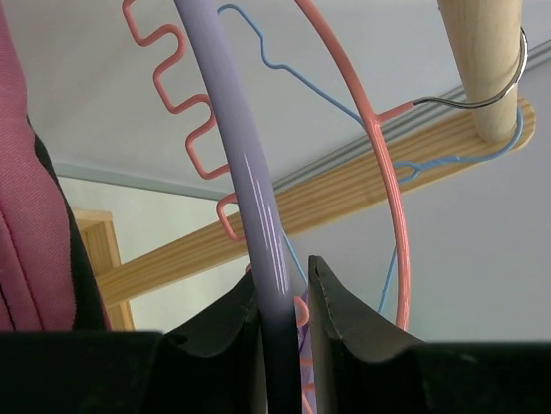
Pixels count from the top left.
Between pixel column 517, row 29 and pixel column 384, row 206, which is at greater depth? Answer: pixel column 384, row 206
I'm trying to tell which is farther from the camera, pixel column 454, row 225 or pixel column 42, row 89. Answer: That's pixel column 454, row 225.
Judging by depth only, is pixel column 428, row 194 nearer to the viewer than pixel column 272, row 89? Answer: no
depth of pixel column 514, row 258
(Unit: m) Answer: 0.774 m from the camera.
